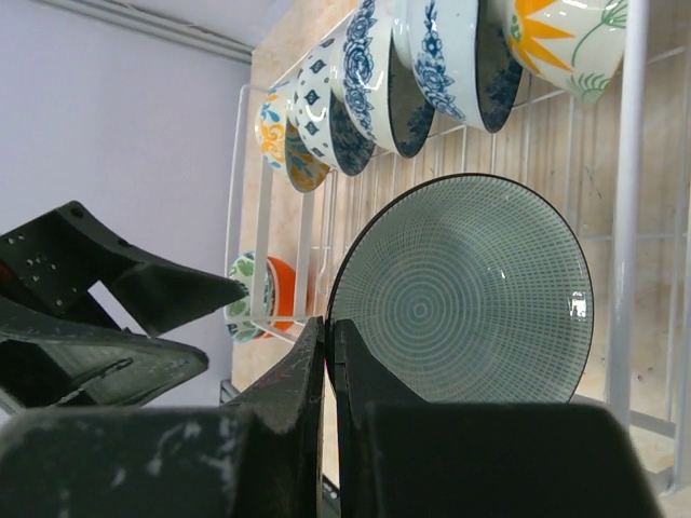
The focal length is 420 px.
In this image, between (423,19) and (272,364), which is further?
(272,364)

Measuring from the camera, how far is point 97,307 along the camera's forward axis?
0.26m

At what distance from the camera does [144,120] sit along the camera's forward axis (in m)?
0.84

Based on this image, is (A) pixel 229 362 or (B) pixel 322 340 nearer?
(B) pixel 322 340

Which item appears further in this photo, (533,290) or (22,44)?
(22,44)

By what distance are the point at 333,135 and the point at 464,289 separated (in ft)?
0.61

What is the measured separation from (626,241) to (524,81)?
0.787 ft

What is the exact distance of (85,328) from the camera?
0.644 feet

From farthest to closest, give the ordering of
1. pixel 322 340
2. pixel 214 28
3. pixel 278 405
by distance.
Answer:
1. pixel 214 28
2. pixel 322 340
3. pixel 278 405

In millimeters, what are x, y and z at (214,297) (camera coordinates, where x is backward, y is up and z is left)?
(-267, -22, 83)

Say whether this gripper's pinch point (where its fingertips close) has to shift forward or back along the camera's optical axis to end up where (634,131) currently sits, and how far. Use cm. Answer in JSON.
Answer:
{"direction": "back", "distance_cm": 3.5}

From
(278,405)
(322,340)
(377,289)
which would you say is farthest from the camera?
(377,289)

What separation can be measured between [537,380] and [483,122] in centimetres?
12.9

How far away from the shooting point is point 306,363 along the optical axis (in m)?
0.10

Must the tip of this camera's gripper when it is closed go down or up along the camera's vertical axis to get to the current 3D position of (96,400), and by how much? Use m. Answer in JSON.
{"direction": "down", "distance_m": 0.048}

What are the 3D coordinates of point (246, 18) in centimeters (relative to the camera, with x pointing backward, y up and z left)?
(-81.7, 47.5, 19.2)

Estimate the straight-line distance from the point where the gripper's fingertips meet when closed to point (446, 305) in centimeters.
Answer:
5.2

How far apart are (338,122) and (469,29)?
15.1 centimetres

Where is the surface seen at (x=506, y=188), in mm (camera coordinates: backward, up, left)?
(-151, 27, -58)

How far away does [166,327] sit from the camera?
10.92 inches

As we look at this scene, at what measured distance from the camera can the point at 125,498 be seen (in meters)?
0.03

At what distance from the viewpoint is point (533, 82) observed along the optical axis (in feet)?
0.99

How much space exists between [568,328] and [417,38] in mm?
148

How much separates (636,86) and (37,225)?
0.938 ft

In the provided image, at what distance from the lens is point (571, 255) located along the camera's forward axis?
0.16m

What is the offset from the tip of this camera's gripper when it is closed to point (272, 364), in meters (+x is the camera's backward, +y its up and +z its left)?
(-0.552, -0.148, 0.117)

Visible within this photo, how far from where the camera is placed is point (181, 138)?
0.88 metres
